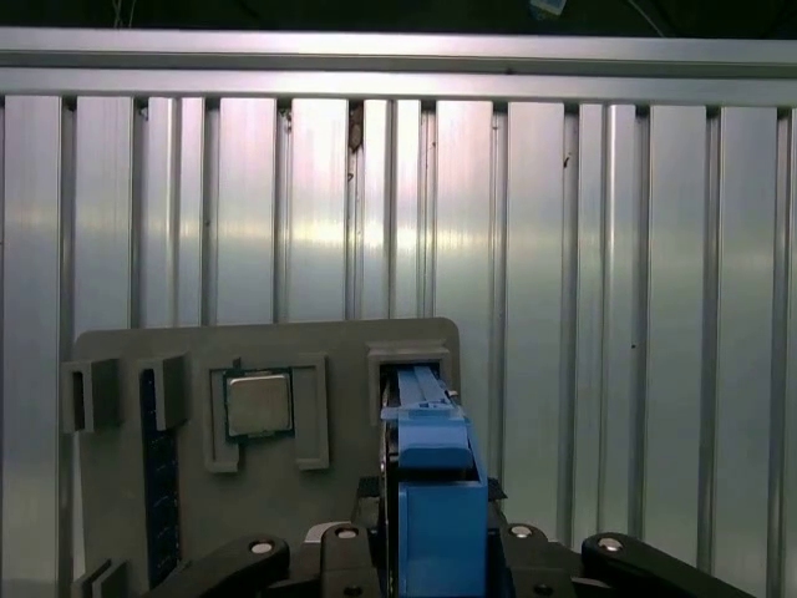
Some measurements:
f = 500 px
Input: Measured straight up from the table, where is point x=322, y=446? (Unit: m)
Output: Its height is 0.018 metres.
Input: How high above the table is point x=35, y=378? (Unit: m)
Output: It's 0.000 metres up.
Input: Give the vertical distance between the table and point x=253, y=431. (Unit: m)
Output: Its height is 0.019 metres.
